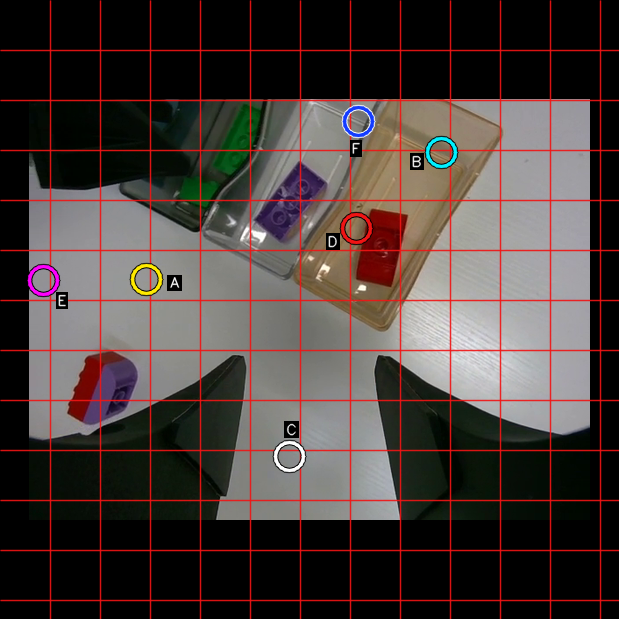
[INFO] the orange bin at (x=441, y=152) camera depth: 11.4 in
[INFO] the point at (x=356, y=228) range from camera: 12.2 in
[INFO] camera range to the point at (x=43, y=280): 14.4 in
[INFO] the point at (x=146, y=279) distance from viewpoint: 13.6 in
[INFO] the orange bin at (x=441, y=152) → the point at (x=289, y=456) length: 12.0 in
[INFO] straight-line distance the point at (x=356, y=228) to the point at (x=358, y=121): 3.8 in
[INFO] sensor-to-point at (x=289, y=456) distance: 12.9 in
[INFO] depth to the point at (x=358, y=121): 12.0 in
